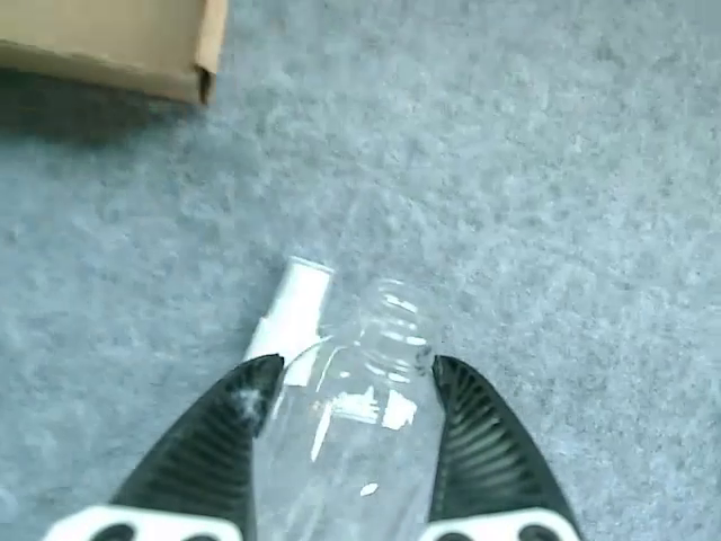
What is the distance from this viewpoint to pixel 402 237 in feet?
0.653

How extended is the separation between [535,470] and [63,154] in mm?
166

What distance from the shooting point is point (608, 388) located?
0.751 ft

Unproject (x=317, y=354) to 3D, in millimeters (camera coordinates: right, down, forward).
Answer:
(-20, 29, 179)

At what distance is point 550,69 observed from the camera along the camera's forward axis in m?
0.216

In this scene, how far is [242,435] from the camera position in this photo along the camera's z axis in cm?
9.6

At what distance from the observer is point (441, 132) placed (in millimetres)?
203

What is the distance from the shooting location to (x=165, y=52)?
0.569 feet

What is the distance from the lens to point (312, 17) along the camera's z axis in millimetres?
186

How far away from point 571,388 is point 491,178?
0.322 ft

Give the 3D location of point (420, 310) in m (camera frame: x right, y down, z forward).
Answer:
(0.019, 0.016, 0.202)

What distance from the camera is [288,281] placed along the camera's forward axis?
0.179m

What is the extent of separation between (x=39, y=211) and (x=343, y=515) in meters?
0.145

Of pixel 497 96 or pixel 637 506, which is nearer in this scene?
pixel 497 96

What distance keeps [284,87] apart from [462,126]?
7.2cm

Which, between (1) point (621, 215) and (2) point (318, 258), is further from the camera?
(1) point (621, 215)

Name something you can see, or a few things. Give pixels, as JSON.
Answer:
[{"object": "clear bottle", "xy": [350, 433]}]
